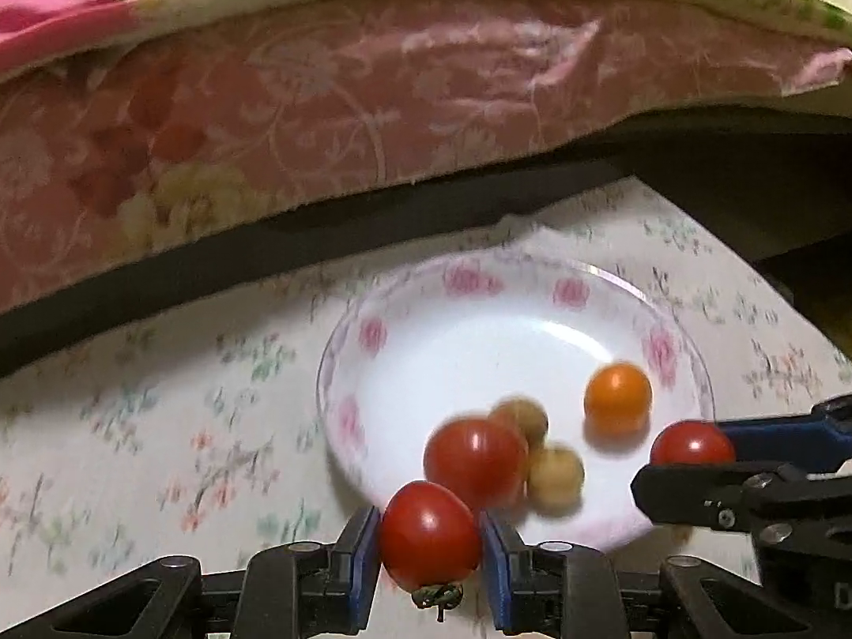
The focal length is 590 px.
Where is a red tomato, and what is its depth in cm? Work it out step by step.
Pixel: (428, 535)
Edges: (414, 482), (438, 583)
Size in pixels = sqrt((438 - 414)^2 + (583 - 482)^2) = 104 px
Actual size: about 2.6 cm
Distance = focal length * actual size / size in pixels = 590 * 2.6 / 104 = 14.8 cm
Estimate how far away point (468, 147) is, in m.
0.344
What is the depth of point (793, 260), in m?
0.631
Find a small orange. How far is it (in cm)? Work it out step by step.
Pixel: (617, 393)
Edges: (618, 362), (618, 437)
Size in pixels = 437 - 362 = 75 px
Actual size: about 3.4 cm
Distance = focal length * actual size / size in pixels = 590 * 3.4 / 75 = 26.7 cm
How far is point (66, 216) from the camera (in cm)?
26.6
